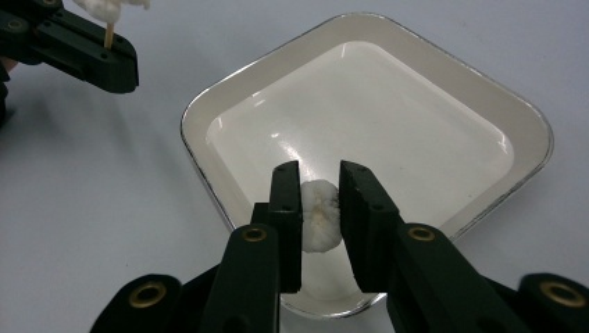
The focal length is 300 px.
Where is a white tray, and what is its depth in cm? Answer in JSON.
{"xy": [359, 96], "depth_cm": 18.7}
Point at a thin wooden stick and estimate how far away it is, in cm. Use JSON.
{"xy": [109, 33], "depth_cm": 12.8}
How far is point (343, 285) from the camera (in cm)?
12.9
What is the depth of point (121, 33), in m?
0.274
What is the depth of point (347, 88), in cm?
19.1
